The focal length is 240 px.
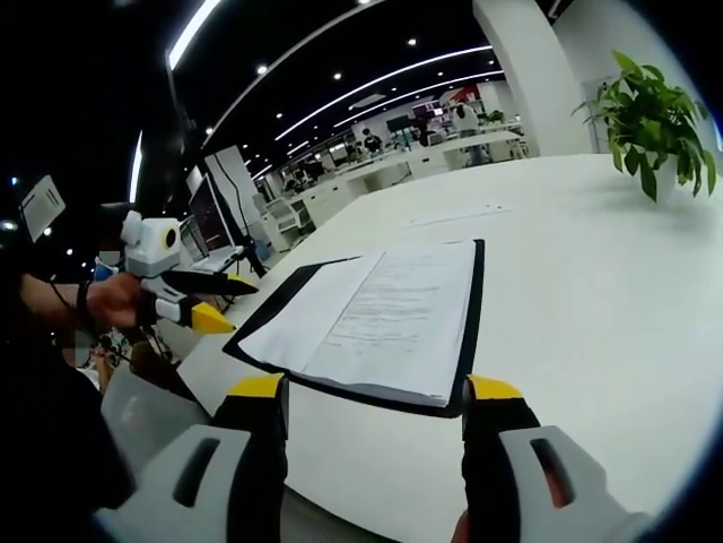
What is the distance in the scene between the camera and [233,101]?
8.055 feet

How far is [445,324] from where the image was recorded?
26.1 centimetres

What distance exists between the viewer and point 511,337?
0.216m

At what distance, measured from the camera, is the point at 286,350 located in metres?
0.340

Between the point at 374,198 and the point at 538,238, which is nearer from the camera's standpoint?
the point at 538,238

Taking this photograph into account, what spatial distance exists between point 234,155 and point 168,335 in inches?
167.31

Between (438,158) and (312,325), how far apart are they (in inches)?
89.25

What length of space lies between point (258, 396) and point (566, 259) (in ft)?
1.264

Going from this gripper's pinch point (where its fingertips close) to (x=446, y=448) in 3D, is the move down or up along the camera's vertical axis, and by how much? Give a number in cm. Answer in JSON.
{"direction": "down", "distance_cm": 7.9}

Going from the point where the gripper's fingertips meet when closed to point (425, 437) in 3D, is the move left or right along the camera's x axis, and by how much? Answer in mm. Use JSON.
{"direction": "right", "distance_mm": 44}

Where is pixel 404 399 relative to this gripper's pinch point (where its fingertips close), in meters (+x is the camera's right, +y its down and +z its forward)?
(0.029, 0.056, 0.083)

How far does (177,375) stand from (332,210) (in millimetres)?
2664

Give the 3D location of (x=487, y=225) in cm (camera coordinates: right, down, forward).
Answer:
(23.9, -10.5, 43.9)

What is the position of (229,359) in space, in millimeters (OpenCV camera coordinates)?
(-279, 163, 397)

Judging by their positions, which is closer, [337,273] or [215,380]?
[215,380]

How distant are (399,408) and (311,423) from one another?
101 mm

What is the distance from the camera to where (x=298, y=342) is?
34.6cm

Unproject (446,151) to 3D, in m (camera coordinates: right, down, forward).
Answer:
(0.763, -1.258, 2.065)

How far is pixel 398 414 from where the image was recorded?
0.656 ft

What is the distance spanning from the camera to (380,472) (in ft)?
0.504

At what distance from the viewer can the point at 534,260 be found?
0.294 meters

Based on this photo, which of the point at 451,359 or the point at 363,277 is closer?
the point at 451,359

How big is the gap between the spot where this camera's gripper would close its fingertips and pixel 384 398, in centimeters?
11.4

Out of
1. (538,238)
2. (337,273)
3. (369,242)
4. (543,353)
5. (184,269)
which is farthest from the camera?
(369,242)

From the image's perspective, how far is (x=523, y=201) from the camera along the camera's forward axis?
0.464 metres

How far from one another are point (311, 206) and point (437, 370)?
306.3cm

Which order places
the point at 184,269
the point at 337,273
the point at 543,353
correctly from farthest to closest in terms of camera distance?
1. the point at 337,273
2. the point at 184,269
3. the point at 543,353
